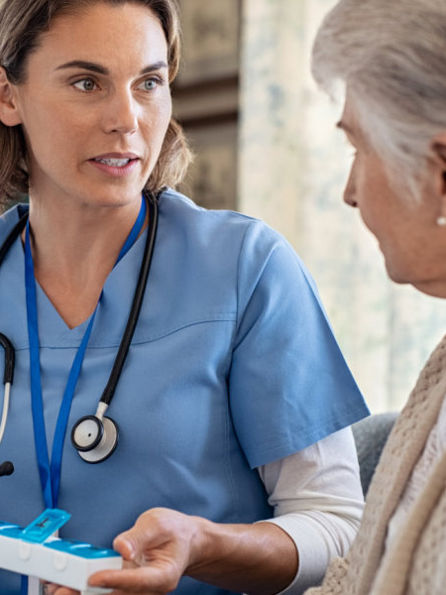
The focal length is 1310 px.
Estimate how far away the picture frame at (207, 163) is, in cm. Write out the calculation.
Endpoints: (210, 119), (209, 209)
Actual span ≈ 25.2 cm
Span in pixels = √((210 − 209)² + (209 − 119)²) = 90 px
Distance from the camera = focal length × actual span ÷ span in pixels = 1310 × 25.2 ÷ 90 = 366.8 cm
